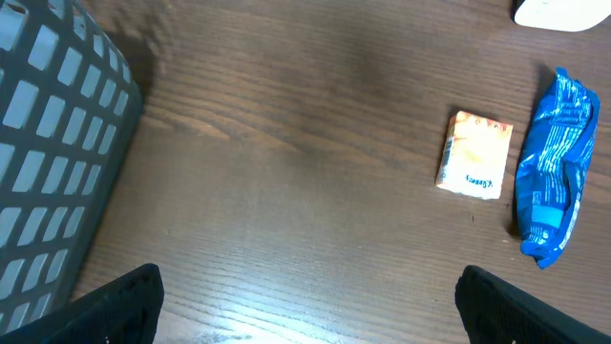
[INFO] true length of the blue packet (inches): 6.9
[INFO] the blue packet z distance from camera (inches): 11.8
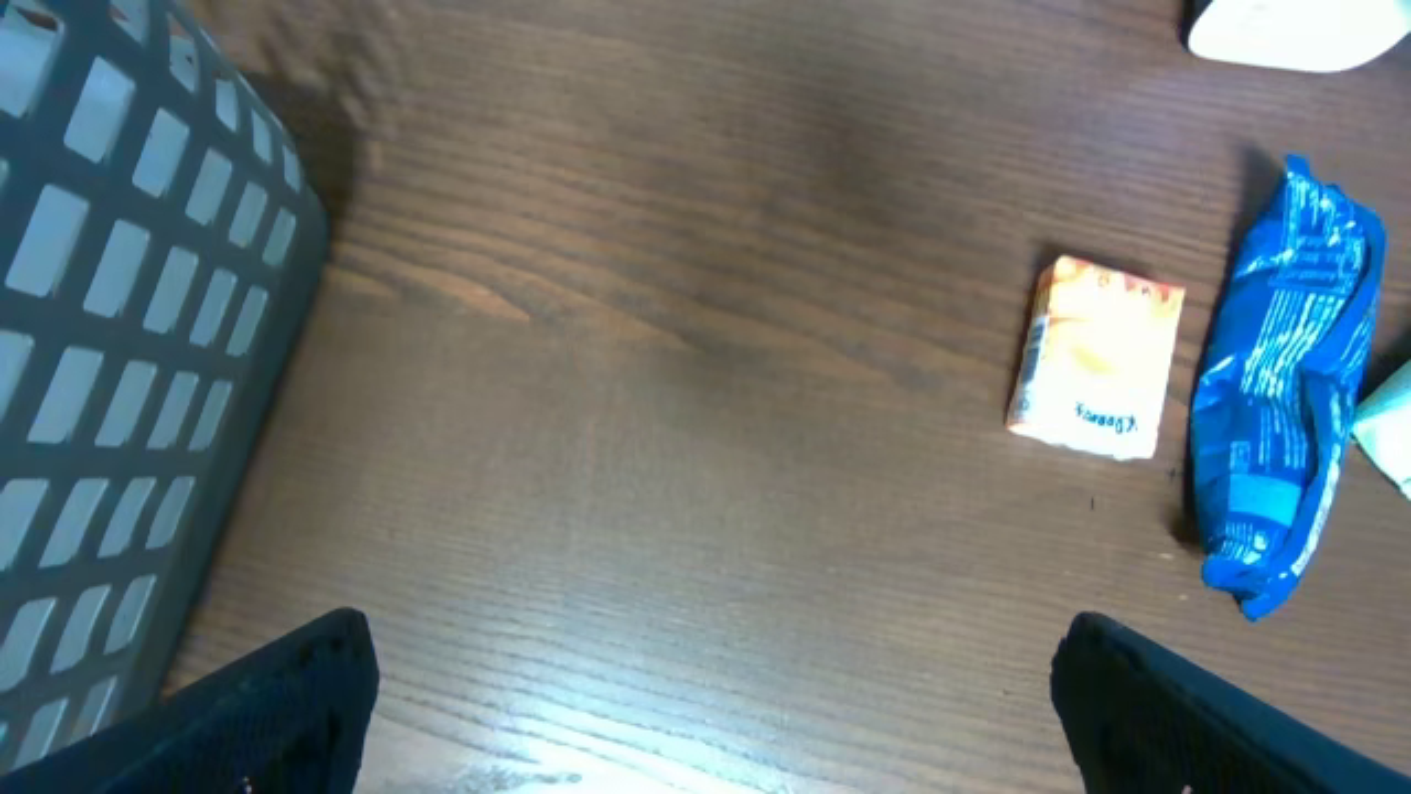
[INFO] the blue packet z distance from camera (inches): 11.8
